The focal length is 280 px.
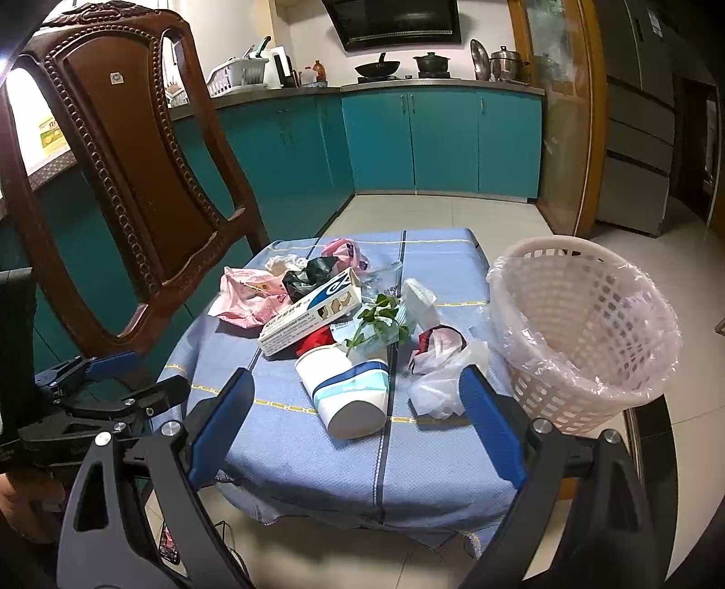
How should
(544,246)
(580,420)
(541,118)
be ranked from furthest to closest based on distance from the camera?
1. (541,118)
2. (544,246)
3. (580,420)

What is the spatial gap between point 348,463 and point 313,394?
0.07 m

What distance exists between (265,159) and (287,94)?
353 millimetres

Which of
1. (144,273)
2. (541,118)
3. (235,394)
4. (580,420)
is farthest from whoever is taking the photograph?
(541,118)

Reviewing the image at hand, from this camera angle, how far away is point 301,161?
119.6cm

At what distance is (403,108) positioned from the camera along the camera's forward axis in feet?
4.79

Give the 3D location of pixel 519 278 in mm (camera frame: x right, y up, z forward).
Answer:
(216, 22, 334)

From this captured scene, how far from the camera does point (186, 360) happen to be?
0.31 metres

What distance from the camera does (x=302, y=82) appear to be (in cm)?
166.9

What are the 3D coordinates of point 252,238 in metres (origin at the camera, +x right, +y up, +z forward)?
(-0.218, 0.115, 0.530)

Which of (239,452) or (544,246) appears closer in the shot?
(239,452)

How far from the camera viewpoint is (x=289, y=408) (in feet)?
0.86

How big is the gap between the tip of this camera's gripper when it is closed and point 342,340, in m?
0.14

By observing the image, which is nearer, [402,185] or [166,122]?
[166,122]

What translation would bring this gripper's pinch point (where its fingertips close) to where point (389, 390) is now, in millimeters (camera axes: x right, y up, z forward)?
(25, -49, 112)

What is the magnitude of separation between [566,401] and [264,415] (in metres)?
0.30

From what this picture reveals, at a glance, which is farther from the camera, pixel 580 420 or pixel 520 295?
pixel 520 295

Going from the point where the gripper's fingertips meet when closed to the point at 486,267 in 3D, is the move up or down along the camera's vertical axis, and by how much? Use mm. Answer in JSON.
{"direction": "up", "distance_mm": 78}

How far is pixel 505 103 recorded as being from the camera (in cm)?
126.0

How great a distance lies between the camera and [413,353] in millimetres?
245

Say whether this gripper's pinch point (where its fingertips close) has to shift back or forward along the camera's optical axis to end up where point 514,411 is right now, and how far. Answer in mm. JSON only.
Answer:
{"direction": "back", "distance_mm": 49}

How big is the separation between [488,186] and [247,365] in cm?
192.6

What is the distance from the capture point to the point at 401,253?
1.407 feet

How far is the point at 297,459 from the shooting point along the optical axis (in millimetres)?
221

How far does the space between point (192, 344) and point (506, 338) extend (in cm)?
38.8

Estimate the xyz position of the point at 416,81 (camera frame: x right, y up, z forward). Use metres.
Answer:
(0.349, 1.305, 1.313)

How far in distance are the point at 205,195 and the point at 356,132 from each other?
1.56 meters
